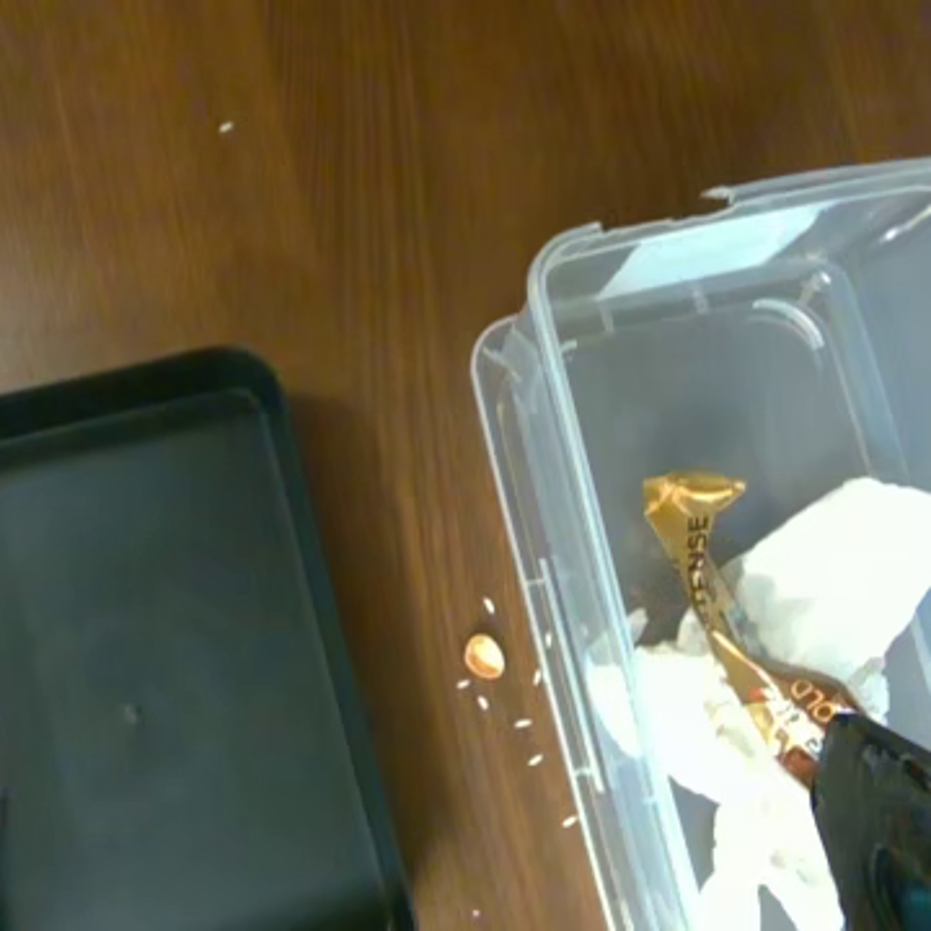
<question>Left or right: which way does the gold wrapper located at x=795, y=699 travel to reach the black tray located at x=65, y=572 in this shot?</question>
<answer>Left.</answer>
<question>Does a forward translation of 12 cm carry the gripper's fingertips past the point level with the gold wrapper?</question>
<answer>No.</answer>
